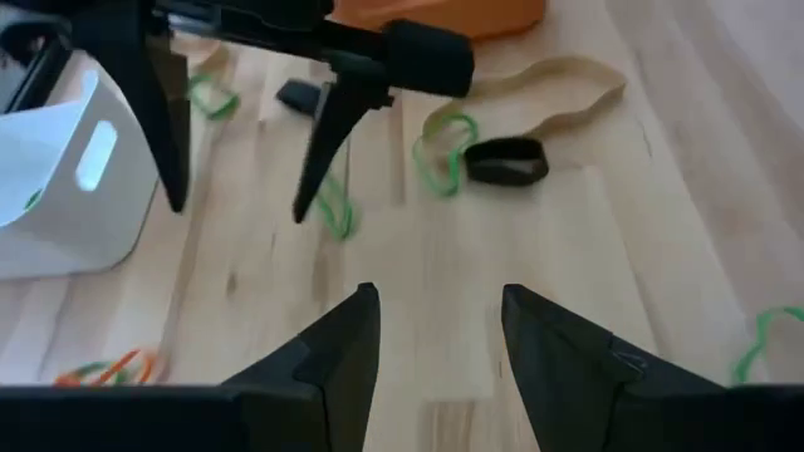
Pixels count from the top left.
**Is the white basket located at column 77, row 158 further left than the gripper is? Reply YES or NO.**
YES

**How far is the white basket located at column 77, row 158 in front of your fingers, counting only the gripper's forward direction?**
6.9 inches

